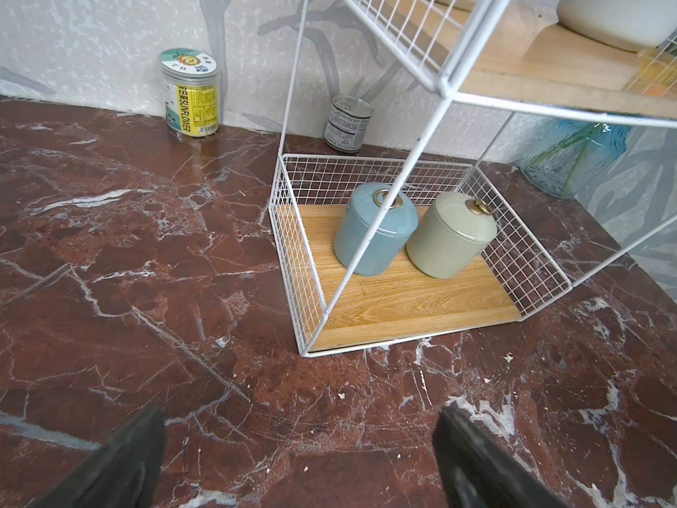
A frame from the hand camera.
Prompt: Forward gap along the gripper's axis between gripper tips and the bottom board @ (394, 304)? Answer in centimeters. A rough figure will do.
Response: Counting only the direction the gripper points, the bottom board is ahead of the jaw tips by 21 centimeters.

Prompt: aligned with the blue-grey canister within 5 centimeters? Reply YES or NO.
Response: NO.

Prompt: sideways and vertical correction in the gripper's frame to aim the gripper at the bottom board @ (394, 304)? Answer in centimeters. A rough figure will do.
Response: The in-plane displacement from the gripper axis to the bottom board @ (394, 304) amounts to 11 centimeters to the right and 11 centimeters down.

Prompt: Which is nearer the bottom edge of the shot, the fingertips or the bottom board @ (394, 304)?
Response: The fingertips are closer to the bottom edge than the bottom board @ (394, 304).

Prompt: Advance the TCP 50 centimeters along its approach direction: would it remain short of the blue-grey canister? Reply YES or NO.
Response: NO.

